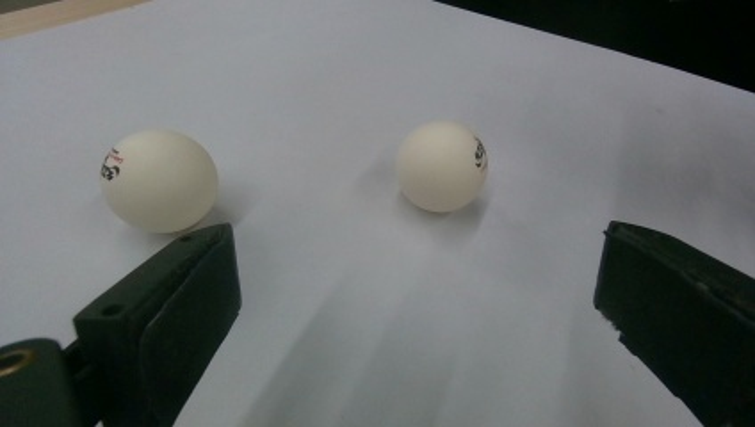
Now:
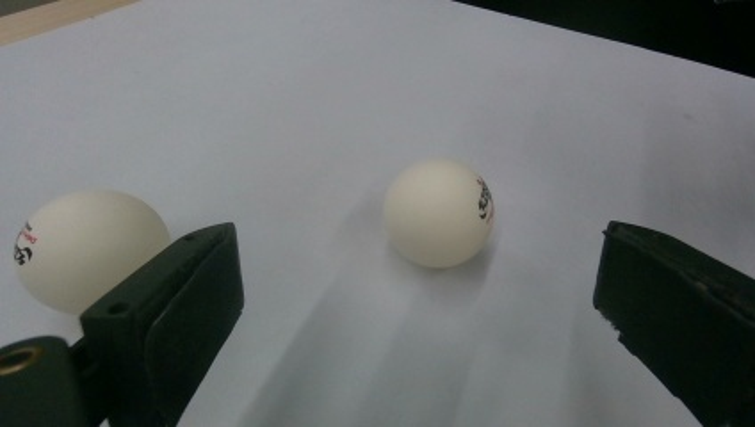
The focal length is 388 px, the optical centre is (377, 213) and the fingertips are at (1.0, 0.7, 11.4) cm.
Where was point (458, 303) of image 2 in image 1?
[456, 242]
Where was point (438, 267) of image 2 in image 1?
[440, 212]
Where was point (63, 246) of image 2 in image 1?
[142, 168]
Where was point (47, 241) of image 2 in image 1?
[130, 163]
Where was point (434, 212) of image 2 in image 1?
[439, 160]
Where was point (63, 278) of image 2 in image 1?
[141, 195]
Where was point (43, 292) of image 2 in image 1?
[122, 209]
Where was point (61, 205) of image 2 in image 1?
[139, 138]
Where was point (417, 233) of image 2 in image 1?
[424, 178]
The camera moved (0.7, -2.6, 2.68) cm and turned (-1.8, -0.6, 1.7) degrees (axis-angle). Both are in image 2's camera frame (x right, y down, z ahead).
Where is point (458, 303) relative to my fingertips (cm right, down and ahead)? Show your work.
In image 1: (456, 242)
Lens distortion: small
With the camera's turn undone = (456, 242) rotated by (1.8, 0.6, -1.7) degrees = (461, 227)
Parallax in y = 227 - 303 = -76 px
Pixels from centre = 227 - 213 = 14 px
Depth = (focal length · move down - pixels from centre · move ahead) / parallax = (388 · (-2.6) - 14 · 2.68) / (-76) = (-1008.8 - 37.52) / (-76) = -1046.32 / (-76) = 13.8 cm
Right of the camera = (x - centre x) · depth / focal length = (458 - 377) · 13.8 / 388 = 2.9 cm
Down from the camera = (y - centre y) · depth / focal length = (303 - 213) · 13.8 / 388 = 3.2 cm
From the fingertips = (right, down, depth) - fingertips = (2.9, 3.2, 13.8) - (1.0, 0.7, 11.4) = (1.9, 2.5, 2.4) cm
If I closed now, would that point be between the fingertips? no
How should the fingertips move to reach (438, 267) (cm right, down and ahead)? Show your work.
In image 1: (440, 212)
Lens distortion: small
With the camera's turn undone = (440, 212) rotated by (1.8, 0.6, -1.7) degrees = (444, 198)
Parallax in y = 198 - 267 = -69 px
Pixels from centre = 198 - 213 = -15 px
Depth = (focal length · move down - pixels from centre · move ahead) / parallax = (388 · (-2.6) - (-15) · 2.68) / (-69) = (-1008.8 - (-40.2)) / (-69) = -968.6 / (-69) = 14.0 cm
Right of the camera = (x - centre x) · depth / focal length = (438 - 377) · 14.0 / 388 = 2.2 cm
Down from the camera = (y - centre y) · depth / focal length = (267 - 213) · 14.0 / 388 = 1.9 cm
From the fingertips = (right, down, depth) - fingertips = (2.2, 1.9, 14.0) - (1.0, 0.7, 11.4) = (1.2, 1.2, 2.6) cm
If I closed now, would that point be between the fingertips? no
